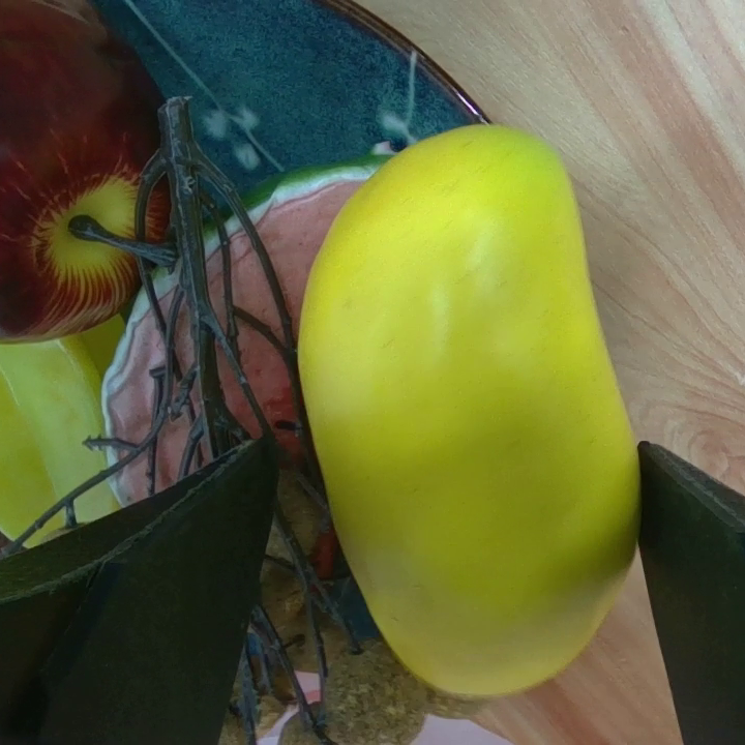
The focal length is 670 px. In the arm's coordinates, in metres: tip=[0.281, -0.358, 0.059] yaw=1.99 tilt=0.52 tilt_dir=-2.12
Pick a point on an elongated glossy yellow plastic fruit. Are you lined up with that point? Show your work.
Elongated glossy yellow plastic fruit: at (466, 407)
Spot straight below the gripper: (455, 464)
Offset right in the image ≈ 0.010 m
Offset up in the image ≈ 0.028 m
Image right, in the arm's axes = (cos(yaw), sin(yaw)) = (cos(1.99), sin(1.99)) = (-0.407, 0.913)
Image up, in the arm's axes = (-sin(yaw), cos(yaw)) = (-0.913, -0.407)
Move = offset right × image right + offset up × image up = 0.010 × (-0.407, 0.913) + 0.028 × (-0.913, -0.407) = (-0.030, -0.002) m
Target = tip + move = (0.281, -0.358) + (-0.030, -0.002) = (0.251, -0.360) m
Length of the move = √((-0.030)² + (-0.002)²) = 0.030 m
Lined up (within 0.02 m)? 0.030 ≥ 0.02, so no
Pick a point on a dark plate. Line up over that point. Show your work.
Dark plate: at (284, 85)
Spot straight below the gripper: (455, 464)
Offset right in the image ≈ -0.051 m
Offset up in the image ≈ 0.075 m
Image right, in the arm's axes = (cos(yaw), sin(yaw)) = (cos(1.99), sin(1.99)) = (-0.407, 0.913)
Image up, in the arm's axes = (-sin(yaw), cos(yaw)) = (-0.913, -0.407)
Move = offset right × image right + offset up × image up = -0.051 × (-0.407, 0.913) + 0.075 × (-0.913, -0.407) = (-0.048, -0.077) m
Target = tip + move = (0.281, -0.358) + (-0.048, -0.077) = (0.233, -0.435) m
Length of the move = √((-0.048)² + (-0.077)²) = 0.091 m
Lined up before the move (within 0.02 m)? 0.091 ≥ 0.02, so no
